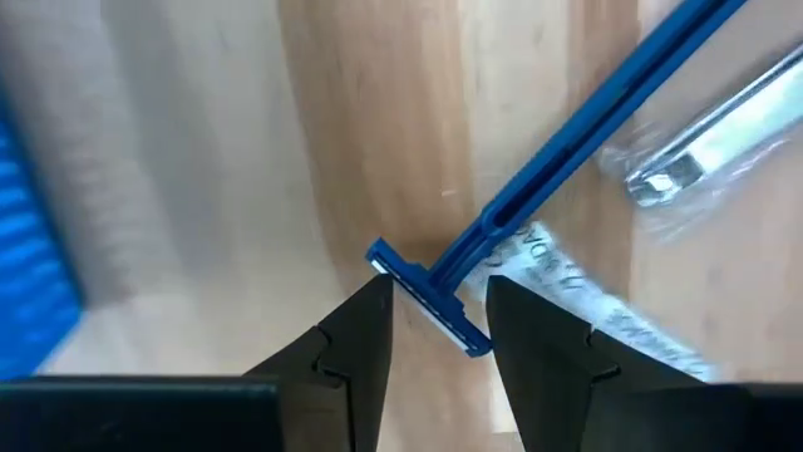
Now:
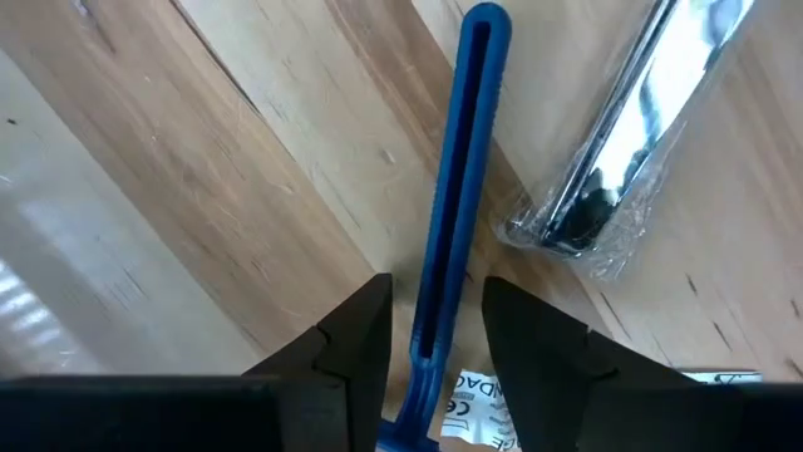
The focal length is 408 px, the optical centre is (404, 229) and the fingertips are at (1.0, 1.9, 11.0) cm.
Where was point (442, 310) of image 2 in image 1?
[534, 197]
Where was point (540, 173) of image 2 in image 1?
[661, 117]
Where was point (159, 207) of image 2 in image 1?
out of view
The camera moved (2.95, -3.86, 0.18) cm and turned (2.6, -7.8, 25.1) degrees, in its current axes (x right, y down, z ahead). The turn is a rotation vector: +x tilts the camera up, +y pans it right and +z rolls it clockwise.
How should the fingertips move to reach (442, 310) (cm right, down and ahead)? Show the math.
In image 1: (534, 197)
Lens distortion: small
Without the rotation = (534, 197) rotated by (-2.6, 7.8, -25.1) degrees = (572, 147)
Parallax in y = 147 - 310 = -163 px
Pixels from centre = 147 - 229 = -82 px
Depth = (focal length * move down - pixels from centre * move ahead) / parallax = (408 * (-3.86) - (-82) * 0.18) / (-163) = (-1574.88 - (-14.76)) / (-163) = -1560.12 / (-163) = 9.6 cm
Right of the camera = (x - centre x) * depth / focal length = (442 - 404) * 9.6 / 408 = 0.9 cm
Down from the camera = (y - centre y) * depth / focal length = (310 - 229) * 9.6 / 408 = 1.9 cm
Offset = (right, down, depth) - fingertips = (0.9, 1.9, 9.6) - (1.0, 1.9, 11.0) = (-0.1, 0.0, -1.4) cm
Between the fingers? yes
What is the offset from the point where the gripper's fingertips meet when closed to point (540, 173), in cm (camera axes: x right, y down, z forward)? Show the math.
In image 1: (661, 117)
Lens distortion: small
Without the rotation = (661, 117) rotated by (-2.6, 7.8, -25.1) degrees = (662, 10)
Parallax in y = 10 - 173 = -163 px
Pixels from centre = 10 - 229 = -219 px
Depth = (focal length * move down - pixels from centre * move ahead) / parallax = (408 * (-3.86) - (-219) * 0.18) / (-163) = (-1574.88 - (-39.42)) / (-163) = -1535.46 / (-163) = 9.4 cm
Right of the camera = (x - centre x) * depth / focal length = (540 - 404) * 9.4 / 408 = 3.1 cm
Down from the camera = (y - centre y) * depth / focal length = (173 - 229) * 9.4 / 408 = -1.3 cm
Offset = (right, down, depth) - fingertips = (3.1, -1.3, 9.4) - (1.0, 1.9, 11.0) = (2.1, -3.2, -1.6) cm
Between the fingers? no
